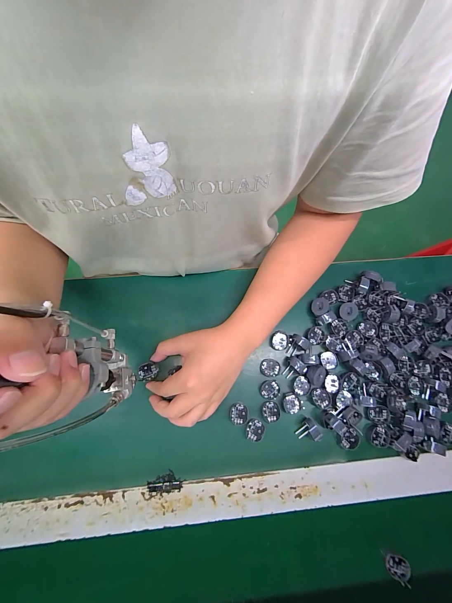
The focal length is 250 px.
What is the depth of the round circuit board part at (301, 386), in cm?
36.1
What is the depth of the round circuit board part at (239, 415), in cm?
34.8
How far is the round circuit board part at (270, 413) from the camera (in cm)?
35.1
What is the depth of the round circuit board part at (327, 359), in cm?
37.1
